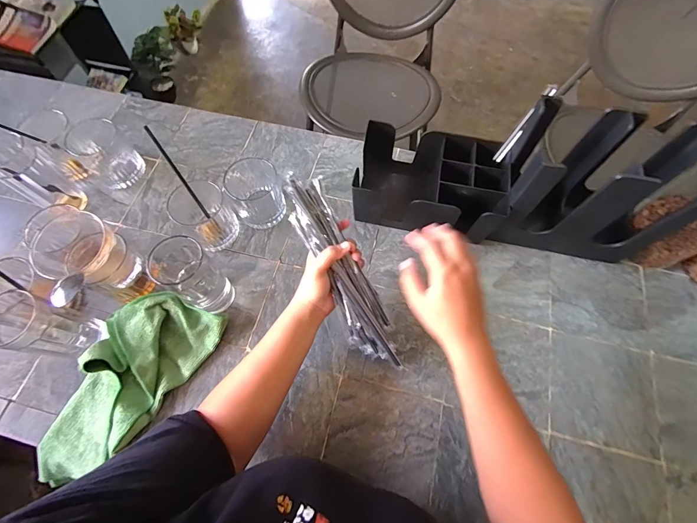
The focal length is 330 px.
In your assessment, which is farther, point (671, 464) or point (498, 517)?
point (671, 464)

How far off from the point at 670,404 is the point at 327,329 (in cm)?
50.7

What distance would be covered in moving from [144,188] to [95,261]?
0.27 metres

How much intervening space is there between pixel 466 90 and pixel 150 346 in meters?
2.50

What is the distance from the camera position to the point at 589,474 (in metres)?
0.44

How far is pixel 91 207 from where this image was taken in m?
0.62

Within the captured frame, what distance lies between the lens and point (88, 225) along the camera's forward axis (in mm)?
488

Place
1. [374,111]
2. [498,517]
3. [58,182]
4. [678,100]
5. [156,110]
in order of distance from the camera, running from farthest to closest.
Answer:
[374,111], [678,100], [156,110], [58,182], [498,517]

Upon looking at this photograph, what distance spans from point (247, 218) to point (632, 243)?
2.035 feet

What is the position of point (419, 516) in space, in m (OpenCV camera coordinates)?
(0.061, 0.222, 0.290)

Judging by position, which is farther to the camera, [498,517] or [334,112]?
[334,112]

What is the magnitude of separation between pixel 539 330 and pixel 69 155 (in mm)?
876

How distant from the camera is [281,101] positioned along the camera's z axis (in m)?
2.21

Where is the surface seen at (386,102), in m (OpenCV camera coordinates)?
(0.152, -0.637, 1.336)

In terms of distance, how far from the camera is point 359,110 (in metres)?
1.39

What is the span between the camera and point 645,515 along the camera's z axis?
431 mm

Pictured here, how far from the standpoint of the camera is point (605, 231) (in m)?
0.59

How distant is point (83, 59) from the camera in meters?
1.64

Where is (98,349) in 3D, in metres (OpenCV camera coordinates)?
(-0.352, 0.123, 0.468)

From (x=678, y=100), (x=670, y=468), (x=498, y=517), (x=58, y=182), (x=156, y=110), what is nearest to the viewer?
(x=498, y=517)

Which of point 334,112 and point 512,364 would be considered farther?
point 334,112

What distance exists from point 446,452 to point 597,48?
1164 millimetres

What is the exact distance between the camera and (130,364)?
0.47 meters
